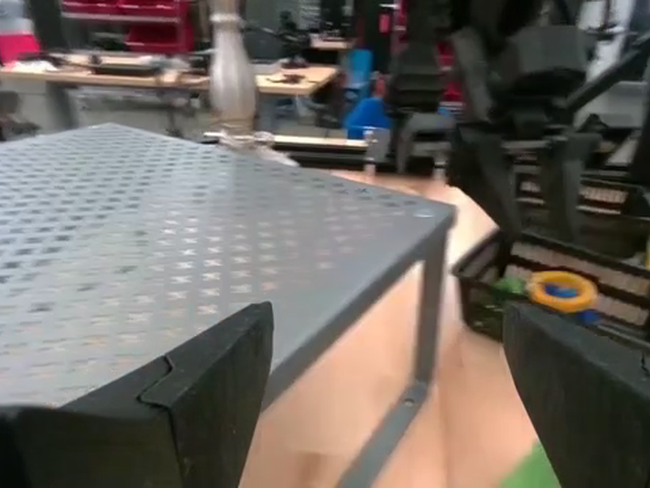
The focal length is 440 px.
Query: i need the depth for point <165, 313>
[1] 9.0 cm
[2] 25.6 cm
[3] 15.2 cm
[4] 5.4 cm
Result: 3
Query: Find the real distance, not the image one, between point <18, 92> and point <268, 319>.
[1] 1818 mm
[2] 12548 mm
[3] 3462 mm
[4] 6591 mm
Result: 3
